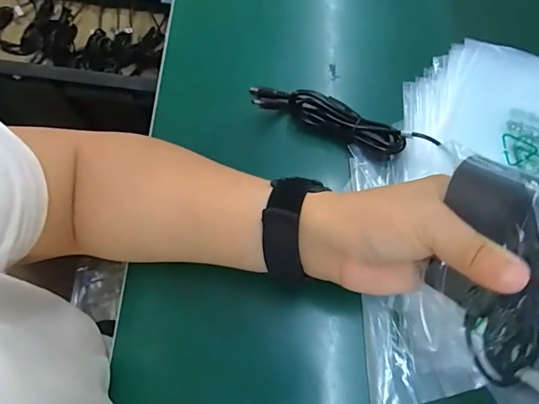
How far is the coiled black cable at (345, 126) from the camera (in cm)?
34.7
